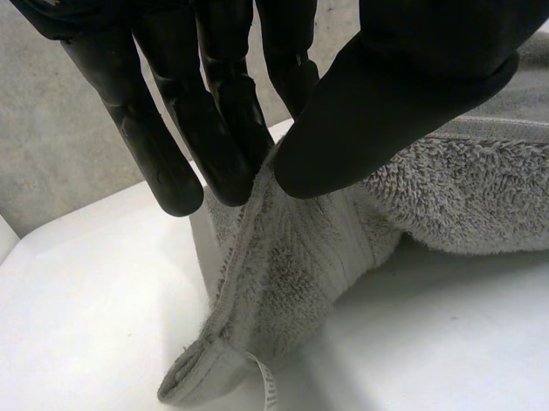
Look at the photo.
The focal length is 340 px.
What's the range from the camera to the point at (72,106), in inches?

about 22.8 in

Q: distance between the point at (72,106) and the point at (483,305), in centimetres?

about 64.4 cm

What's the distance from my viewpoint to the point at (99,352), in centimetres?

about 25.1 cm

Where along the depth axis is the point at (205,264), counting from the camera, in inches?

about 12.4 in

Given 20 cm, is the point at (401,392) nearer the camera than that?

yes

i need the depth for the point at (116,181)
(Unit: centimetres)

about 64.3 cm

